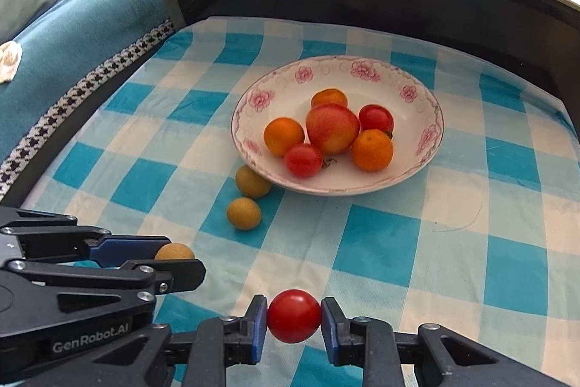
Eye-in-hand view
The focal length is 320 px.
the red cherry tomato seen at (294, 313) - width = 25mm
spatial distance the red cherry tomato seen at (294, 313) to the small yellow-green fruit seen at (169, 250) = 86mm
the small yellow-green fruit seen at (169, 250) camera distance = 173mm
